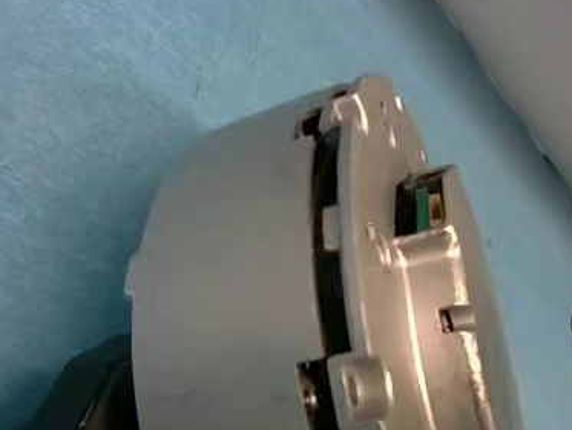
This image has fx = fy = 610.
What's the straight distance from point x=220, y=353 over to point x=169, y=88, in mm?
~82mm

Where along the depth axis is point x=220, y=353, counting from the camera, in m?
~0.072m

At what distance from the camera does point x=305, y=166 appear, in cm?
~8.1cm

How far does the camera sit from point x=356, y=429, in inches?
~2.6in

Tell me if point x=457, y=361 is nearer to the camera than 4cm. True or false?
false

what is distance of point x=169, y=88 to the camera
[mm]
~138mm

